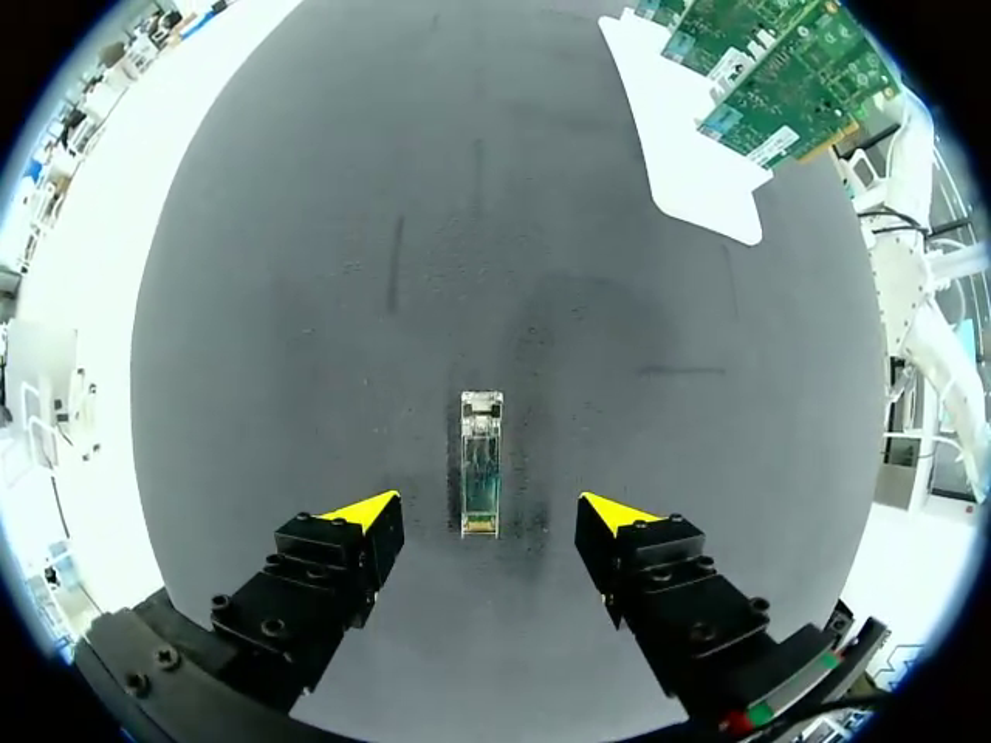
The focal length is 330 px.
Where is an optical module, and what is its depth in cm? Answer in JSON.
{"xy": [482, 486], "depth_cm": 11.7}
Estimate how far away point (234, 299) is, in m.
0.113
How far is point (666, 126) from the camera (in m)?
0.134
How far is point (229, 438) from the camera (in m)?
0.111
